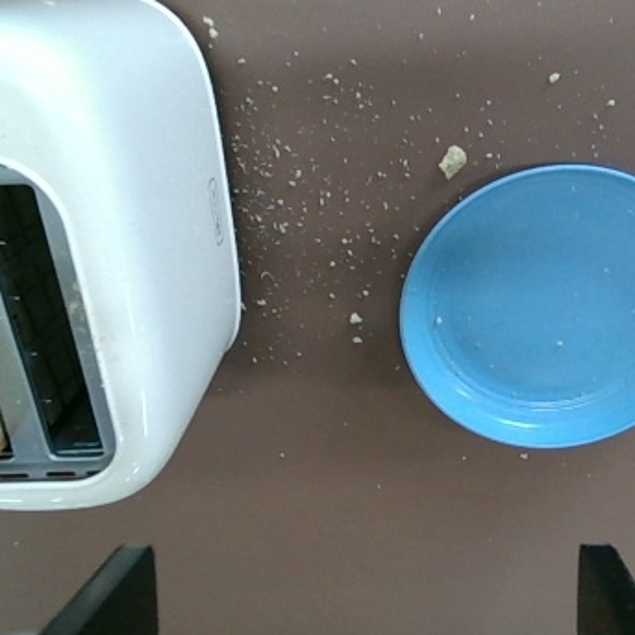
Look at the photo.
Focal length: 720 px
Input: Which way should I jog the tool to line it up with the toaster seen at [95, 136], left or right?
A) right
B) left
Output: B
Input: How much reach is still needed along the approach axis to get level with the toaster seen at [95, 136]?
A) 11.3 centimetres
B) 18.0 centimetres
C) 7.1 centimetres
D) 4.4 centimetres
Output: A
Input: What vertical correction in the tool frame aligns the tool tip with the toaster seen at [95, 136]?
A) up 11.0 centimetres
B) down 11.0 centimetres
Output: A
